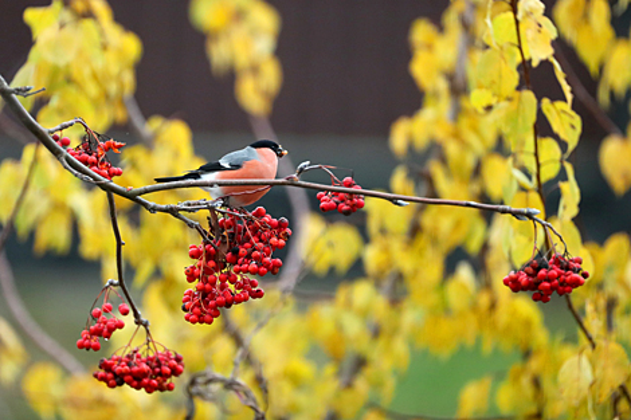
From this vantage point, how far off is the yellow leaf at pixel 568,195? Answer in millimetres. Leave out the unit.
1074
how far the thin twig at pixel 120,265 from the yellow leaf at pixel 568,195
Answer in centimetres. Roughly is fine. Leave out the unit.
54
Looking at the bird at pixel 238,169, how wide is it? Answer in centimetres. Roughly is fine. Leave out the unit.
6
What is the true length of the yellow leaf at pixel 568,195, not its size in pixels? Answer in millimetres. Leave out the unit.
68
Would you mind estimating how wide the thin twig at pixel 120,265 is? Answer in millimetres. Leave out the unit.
4
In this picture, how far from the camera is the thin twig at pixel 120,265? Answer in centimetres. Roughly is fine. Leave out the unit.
87
